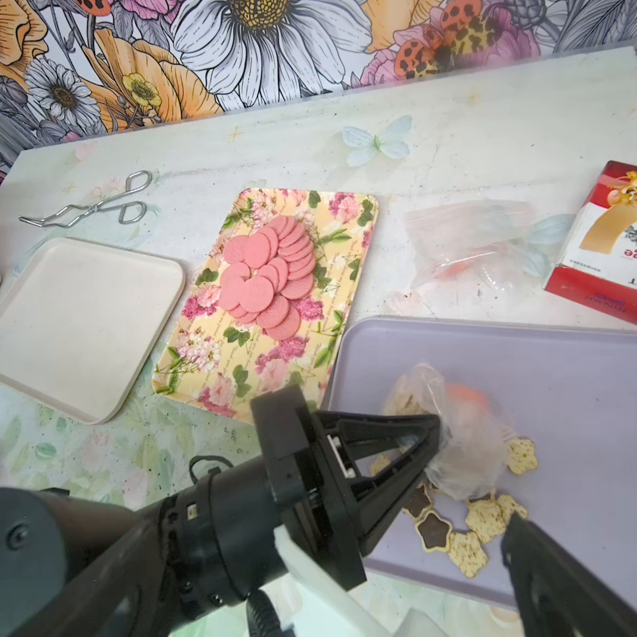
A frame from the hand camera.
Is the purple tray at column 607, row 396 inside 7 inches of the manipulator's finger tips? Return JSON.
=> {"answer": false}
